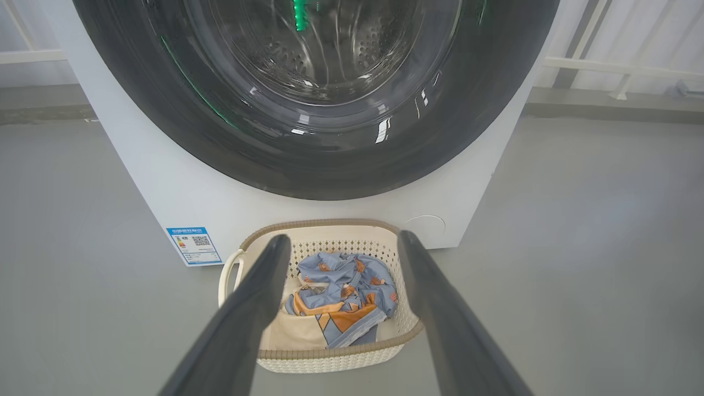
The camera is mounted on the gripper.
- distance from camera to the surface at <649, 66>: 45.9 inches
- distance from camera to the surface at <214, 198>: 16.5 inches
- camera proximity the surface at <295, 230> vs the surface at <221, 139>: the surface at <221, 139>
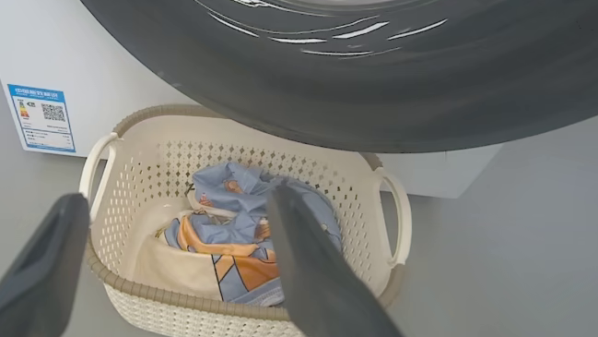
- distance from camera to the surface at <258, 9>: 14.6 inches
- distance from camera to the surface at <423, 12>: 14.4 inches
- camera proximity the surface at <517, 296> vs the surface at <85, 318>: the surface at <85, 318>
